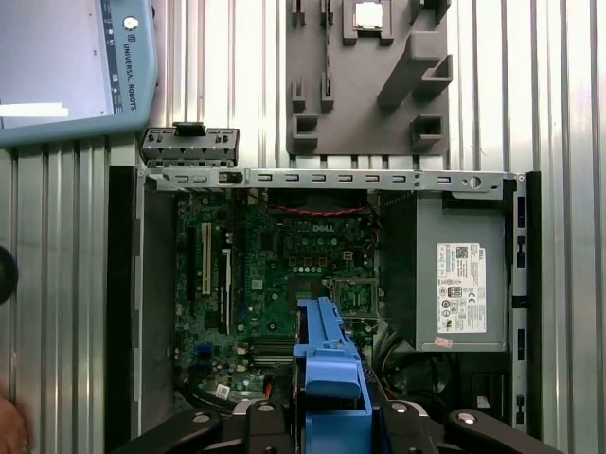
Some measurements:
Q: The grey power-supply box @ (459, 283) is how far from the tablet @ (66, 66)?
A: 50.6cm
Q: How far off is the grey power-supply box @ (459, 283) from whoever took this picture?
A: The camera is 32.2cm from the grey power-supply box @ (459, 283).
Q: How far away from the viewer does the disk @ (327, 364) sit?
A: Its depth is about 12.6cm.
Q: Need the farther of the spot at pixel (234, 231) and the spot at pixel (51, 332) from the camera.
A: The spot at pixel (51, 332) sits farther back.
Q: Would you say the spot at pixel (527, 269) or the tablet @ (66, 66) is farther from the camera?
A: The tablet @ (66, 66) is further away.
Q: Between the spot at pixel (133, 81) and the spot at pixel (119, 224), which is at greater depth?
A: The spot at pixel (133, 81) is the farther one.
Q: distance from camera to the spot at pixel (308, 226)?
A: Its depth is about 46.1cm.
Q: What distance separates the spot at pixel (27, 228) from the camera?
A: I'd say 47.3cm.
